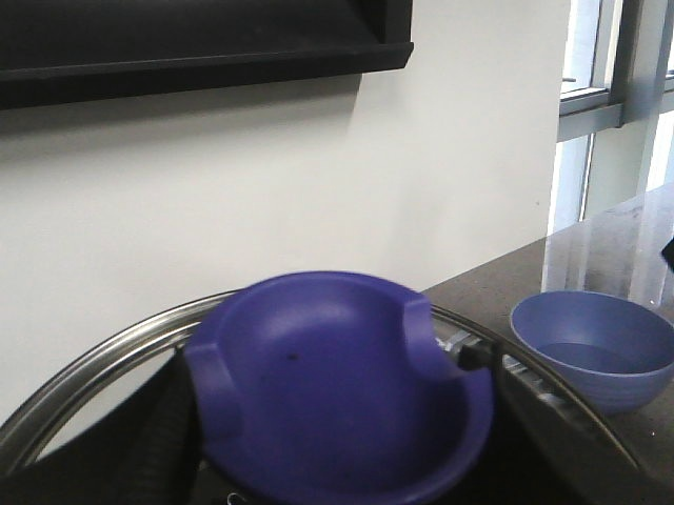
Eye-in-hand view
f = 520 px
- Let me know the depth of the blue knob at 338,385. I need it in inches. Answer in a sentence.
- In this image, the depth of the blue knob at 338,385 is roughly 4 inches.
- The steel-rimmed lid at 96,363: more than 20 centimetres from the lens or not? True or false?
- False.
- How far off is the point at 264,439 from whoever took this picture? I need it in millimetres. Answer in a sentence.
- The estimated depth of the point at 264,439 from the camera is 99 millimetres.
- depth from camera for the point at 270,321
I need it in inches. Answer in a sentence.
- The point at 270,321 appears at a camera distance of 5 inches.
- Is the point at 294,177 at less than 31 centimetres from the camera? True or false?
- False.
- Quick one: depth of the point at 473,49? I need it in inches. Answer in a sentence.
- From where the picture was taken, the point at 473,49 is about 24 inches away.
